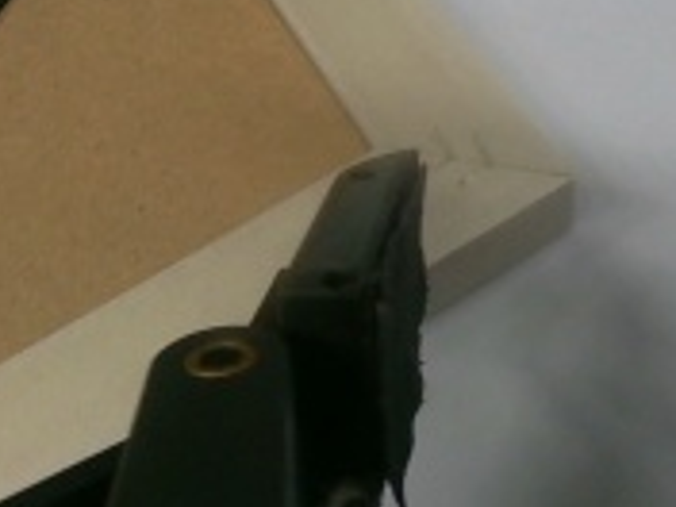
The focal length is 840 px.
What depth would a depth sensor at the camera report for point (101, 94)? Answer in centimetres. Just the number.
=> 16.9
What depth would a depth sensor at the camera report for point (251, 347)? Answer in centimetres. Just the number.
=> 7.0
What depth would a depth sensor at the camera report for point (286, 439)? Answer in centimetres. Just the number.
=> 6.0
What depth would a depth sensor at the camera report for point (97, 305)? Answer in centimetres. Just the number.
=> 13.1
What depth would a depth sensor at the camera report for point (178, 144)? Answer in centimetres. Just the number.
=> 15.9
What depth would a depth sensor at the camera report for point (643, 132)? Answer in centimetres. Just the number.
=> 14.6
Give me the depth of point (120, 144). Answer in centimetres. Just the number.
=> 16.3
